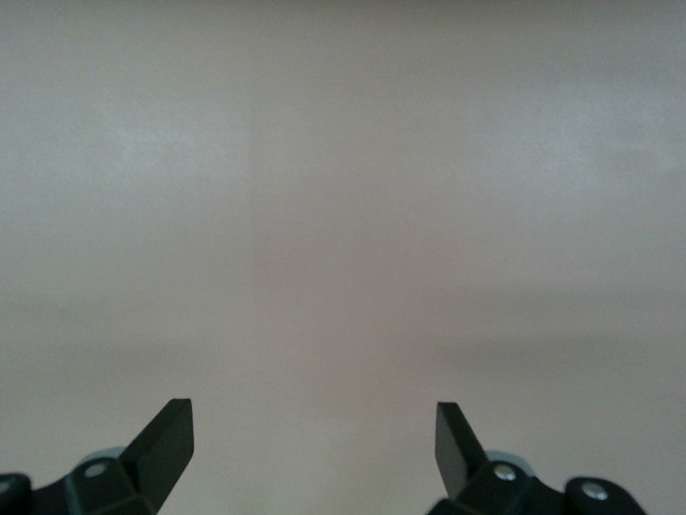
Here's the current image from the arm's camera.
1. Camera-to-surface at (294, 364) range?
59.4 centimetres.
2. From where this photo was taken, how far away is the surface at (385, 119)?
54.8 centimetres.
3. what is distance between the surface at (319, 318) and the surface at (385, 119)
28.4 centimetres.
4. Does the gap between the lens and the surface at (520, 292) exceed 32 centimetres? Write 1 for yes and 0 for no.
1
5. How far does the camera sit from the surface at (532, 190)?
55.8 centimetres.
